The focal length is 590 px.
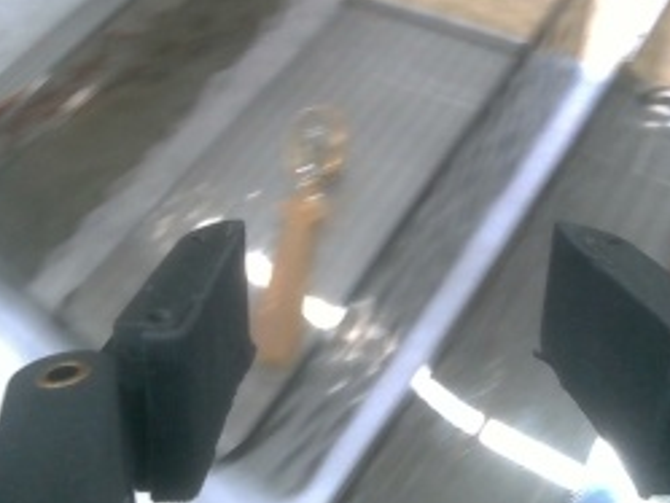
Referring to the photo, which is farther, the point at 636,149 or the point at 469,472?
the point at 636,149

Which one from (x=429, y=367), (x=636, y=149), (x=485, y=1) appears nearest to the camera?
(x=429, y=367)

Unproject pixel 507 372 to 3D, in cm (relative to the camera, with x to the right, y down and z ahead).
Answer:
(6.8, 4.8, 23.2)

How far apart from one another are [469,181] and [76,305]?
191 millimetres

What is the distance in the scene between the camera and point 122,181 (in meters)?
0.290

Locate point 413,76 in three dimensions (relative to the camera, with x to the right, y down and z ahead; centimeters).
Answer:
(4.3, -9.7, 31.8)

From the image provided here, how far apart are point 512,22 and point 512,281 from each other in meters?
0.151

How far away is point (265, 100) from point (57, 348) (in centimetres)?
16.6

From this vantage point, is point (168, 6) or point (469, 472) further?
point (168, 6)

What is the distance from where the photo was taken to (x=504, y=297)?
0.247 meters

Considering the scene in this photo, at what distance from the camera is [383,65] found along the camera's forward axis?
326 mm

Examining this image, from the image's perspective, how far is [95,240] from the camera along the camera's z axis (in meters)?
0.296

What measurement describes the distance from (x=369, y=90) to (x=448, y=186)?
137mm

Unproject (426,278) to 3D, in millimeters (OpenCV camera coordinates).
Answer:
(36, 10, 230)

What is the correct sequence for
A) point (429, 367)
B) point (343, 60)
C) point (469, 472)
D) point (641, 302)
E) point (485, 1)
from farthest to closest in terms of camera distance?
point (343, 60) > point (485, 1) > point (429, 367) > point (469, 472) > point (641, 302)

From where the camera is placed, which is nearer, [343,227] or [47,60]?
[343,227]

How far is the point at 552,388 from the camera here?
226 mm

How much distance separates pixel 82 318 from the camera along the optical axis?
0.908ft

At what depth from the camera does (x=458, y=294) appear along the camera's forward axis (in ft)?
0.824

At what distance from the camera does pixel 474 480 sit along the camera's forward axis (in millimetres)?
213

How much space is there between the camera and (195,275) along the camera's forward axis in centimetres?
8.1

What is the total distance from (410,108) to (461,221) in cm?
9.5
